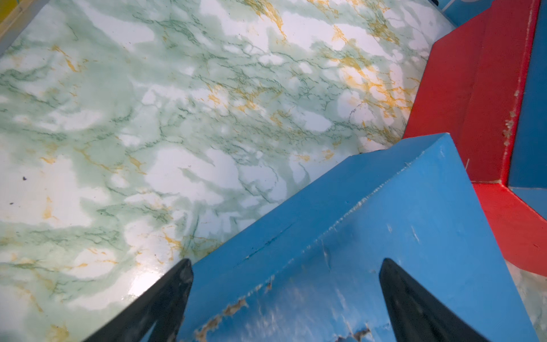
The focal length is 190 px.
Prompt: Relative to my gripper, is the loose blue shoebox located at x=355, y=252 on the left or the right?
Response: Right, as far as I can tell.

Prompt: What's the range from the camera to the loose blue shoebox located at x=355, y=252?
Response: Its depth is about 119mm.

